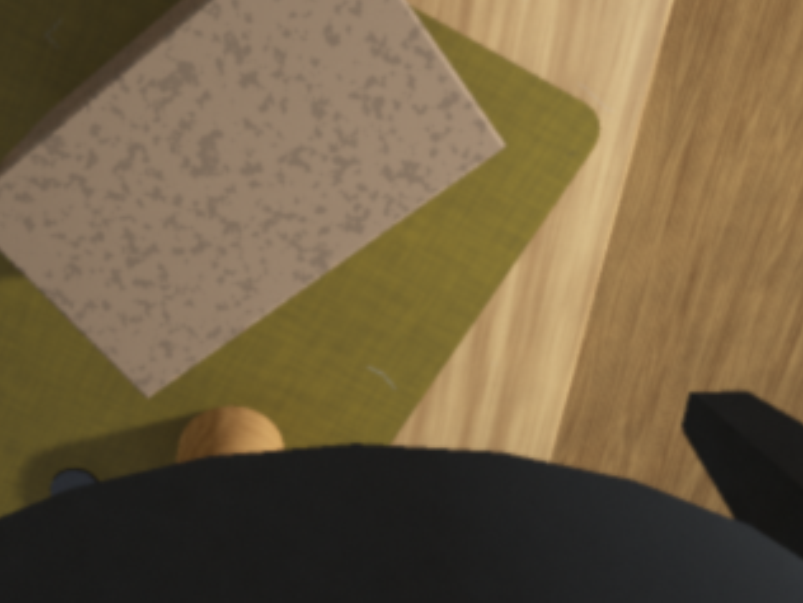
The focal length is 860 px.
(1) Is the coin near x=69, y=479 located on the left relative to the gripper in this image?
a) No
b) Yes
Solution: b)
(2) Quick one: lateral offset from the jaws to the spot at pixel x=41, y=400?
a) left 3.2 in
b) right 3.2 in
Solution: a)
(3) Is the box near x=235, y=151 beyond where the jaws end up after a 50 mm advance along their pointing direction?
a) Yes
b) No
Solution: a)
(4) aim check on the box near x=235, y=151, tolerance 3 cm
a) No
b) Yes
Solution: b)
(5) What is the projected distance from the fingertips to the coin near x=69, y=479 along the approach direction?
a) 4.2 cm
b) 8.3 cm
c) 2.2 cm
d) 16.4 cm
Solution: d)
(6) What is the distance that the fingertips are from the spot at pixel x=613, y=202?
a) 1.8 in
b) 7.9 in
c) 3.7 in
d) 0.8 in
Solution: b)
